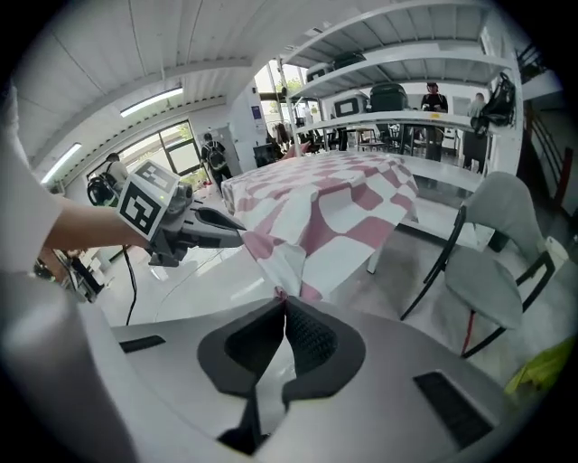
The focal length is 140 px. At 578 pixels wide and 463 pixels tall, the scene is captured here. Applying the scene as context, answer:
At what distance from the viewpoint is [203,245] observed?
0.615ft

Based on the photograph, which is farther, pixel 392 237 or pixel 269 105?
pixel 269 105

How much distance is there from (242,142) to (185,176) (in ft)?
6.562

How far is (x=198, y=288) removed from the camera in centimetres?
119.2

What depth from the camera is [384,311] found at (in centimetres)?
67.4

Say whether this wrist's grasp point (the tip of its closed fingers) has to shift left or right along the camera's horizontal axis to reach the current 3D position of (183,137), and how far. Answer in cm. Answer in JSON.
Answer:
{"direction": "left", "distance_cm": 300.5}

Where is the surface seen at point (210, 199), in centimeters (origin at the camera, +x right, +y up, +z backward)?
(-214.9, 84.5, -350.0)

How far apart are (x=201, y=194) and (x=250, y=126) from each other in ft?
8.676

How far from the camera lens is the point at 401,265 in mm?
883

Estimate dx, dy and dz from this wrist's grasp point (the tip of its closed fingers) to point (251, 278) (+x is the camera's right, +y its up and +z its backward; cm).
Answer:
(-33.9, -41.4, -114.3)

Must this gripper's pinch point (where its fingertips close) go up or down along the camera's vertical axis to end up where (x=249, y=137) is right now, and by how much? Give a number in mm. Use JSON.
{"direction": "up", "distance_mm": 2956}

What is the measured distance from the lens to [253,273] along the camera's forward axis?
129.1cm

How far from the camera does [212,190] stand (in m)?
3.493

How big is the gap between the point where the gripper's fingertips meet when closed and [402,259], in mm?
1263

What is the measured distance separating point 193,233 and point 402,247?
144.4 cm

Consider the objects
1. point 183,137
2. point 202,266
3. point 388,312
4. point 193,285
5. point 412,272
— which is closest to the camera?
point 388,312

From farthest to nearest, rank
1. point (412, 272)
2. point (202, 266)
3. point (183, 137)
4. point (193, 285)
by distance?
point (183, 137) → point (202, 266) → point (193, 285) → point (412, 272)

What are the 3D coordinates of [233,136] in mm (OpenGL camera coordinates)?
(-1607, 2780, -3452)

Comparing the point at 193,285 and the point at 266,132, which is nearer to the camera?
the point at 193,285

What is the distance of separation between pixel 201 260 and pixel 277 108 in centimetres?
545.4

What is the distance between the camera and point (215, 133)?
9.908 feet

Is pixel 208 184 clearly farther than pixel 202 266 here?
Yes

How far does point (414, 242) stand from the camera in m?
1.002

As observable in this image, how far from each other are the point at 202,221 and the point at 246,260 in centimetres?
136.1

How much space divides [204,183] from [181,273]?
3180 mm

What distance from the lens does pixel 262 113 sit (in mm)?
3779

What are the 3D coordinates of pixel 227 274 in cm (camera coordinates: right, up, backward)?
(-63.1, -47.0, -132.5)
